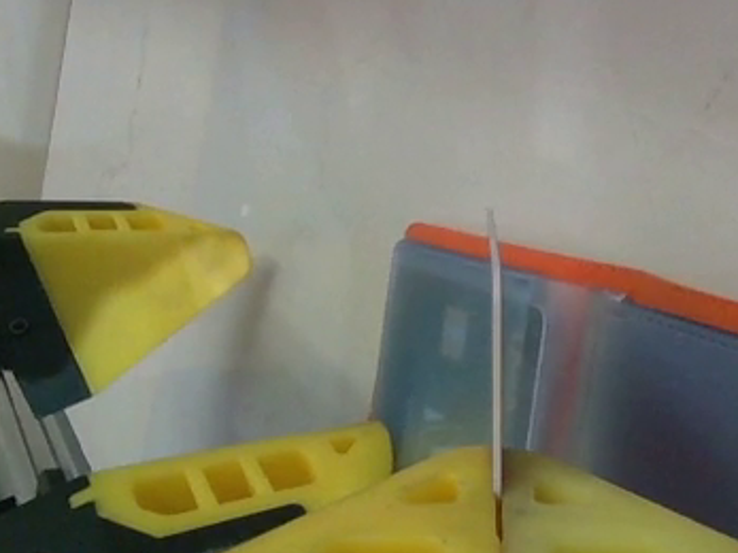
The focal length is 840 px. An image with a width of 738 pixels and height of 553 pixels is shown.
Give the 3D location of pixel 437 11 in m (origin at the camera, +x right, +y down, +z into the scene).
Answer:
(0.017, -0.066, 0.203)

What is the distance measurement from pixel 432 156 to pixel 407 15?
0.136ft

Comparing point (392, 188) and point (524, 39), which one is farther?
point (392, 188)

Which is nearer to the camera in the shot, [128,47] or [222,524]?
[222,524]

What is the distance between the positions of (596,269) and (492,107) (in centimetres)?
5.0

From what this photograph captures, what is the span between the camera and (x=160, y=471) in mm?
166

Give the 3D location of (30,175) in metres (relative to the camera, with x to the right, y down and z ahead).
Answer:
(-0.252, -0.078, 0.664)

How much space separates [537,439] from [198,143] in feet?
0.774

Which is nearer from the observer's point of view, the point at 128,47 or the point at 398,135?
the point at 398,135

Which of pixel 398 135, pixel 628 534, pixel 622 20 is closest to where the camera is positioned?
pixel 628 534

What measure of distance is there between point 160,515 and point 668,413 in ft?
0.293

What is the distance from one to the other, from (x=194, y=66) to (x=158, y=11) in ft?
0.242

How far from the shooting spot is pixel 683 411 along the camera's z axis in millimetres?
124

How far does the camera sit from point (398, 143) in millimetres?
214

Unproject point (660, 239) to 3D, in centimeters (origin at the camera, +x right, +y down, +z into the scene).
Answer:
(5.0, -0.6, 13.9)

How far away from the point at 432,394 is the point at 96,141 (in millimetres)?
381

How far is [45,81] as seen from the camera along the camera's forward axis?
64.8cm

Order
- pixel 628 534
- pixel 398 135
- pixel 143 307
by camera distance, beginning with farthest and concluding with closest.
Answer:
pixel 143 307
pixel 398 135
pixel 628 534

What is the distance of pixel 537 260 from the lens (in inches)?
6.42

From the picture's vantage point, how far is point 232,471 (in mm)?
171

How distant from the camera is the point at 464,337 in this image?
168 millimetres

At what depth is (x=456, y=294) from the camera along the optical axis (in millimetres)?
172

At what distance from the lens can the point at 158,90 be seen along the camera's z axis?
1.321ft
